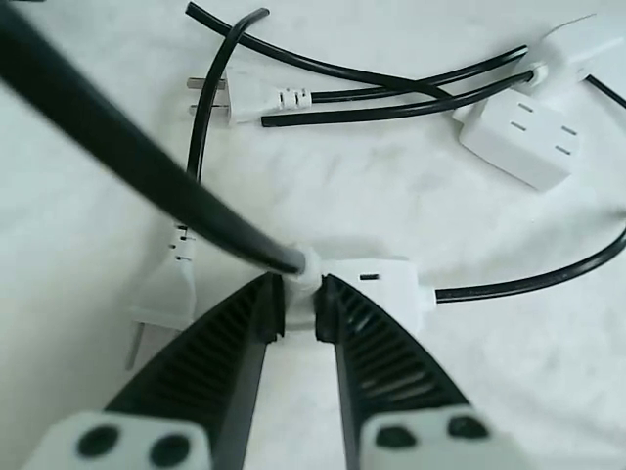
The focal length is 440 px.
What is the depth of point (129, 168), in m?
0.058
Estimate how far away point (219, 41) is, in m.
0.216
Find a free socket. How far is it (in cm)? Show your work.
Pixel: (518, 136)
Endpoints: (471, 109), (572, 164)
Size in the image = √((572 - 471)² + (164 - 109)²) = 115 px
True size ≈ 4.9 cm
Distance from the camera = focal length × true size / size in the image = 440 × 4.9 / 115 = 18.7 cm
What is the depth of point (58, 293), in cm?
16.4
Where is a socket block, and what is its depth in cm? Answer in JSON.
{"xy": [386, 287], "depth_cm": 16.1}
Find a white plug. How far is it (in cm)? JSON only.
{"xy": [304, 266], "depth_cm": 12.4}
